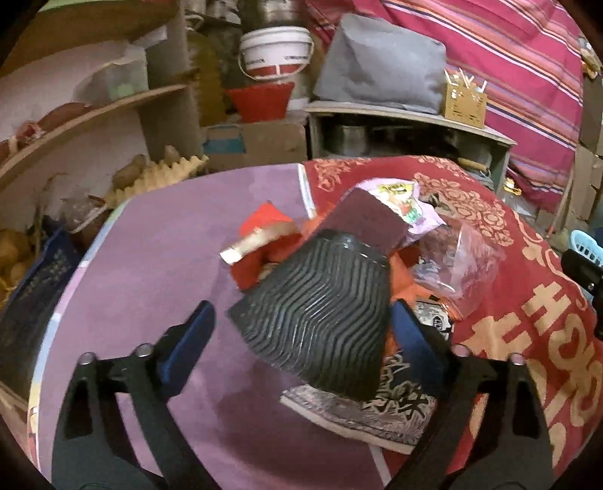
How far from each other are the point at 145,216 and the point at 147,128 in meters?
0.596

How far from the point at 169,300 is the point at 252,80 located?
909 millimetres

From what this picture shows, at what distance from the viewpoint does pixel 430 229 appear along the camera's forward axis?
0.520 ft

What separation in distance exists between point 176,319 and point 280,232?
0.397ft

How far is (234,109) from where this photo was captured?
90.1 cm

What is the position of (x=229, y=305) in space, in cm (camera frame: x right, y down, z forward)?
(-6.2, 5.6, 18.8)

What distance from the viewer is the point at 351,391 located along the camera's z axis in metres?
0.091

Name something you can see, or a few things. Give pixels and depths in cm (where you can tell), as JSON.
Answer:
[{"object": "clear plastic bag", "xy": [459, 259]}, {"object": "purple cloth", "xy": [158, 264], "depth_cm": 23.1}, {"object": "maroon carton", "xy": [369, 221], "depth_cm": 16.6}, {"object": "flat printed packet", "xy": [377, 406], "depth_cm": 10.4}, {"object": "black ribbed cup", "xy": [320, 305], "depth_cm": 10.3}, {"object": "pink snack wrapper", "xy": [403, 203], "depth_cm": 18.0}]

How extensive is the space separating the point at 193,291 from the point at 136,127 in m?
0.813

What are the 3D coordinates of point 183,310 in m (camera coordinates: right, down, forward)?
(-0.106, 0.063, 0.183)

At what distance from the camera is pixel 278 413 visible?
117mm

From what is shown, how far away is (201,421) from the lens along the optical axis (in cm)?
10.9

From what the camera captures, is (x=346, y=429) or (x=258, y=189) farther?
(x=258, y=189)

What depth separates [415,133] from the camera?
848 millimetres

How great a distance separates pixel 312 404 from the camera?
0.398ft

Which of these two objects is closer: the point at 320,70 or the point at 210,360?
the point at 210,360

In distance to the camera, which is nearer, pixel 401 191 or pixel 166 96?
pixel 401 191

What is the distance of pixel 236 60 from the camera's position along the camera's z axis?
0.760 metres
